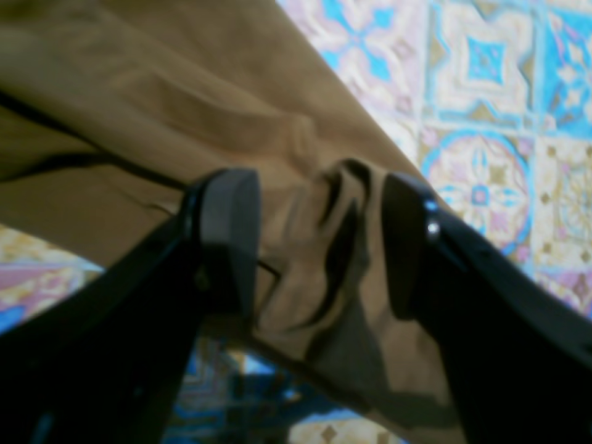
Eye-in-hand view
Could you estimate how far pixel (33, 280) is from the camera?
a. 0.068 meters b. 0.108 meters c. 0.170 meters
c. 0.170 meters
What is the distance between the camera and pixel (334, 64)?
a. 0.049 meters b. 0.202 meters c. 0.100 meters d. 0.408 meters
b. 0.202 meters
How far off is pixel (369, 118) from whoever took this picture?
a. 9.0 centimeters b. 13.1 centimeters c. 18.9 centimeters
c. 18.9 centimeters
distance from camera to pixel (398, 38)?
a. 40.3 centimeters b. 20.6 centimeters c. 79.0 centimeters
b. 20.6 centimeters
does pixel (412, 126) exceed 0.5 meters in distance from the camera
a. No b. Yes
a. No
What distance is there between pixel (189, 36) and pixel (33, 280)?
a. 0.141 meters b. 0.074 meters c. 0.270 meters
a. 0.141 meters
